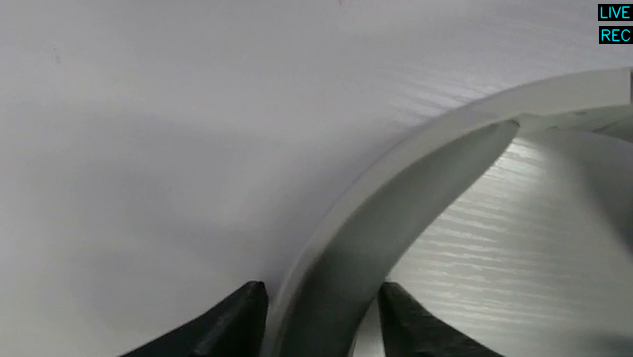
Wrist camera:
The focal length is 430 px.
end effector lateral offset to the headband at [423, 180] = right by 3.0 cm
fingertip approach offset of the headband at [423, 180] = 0.9 cm
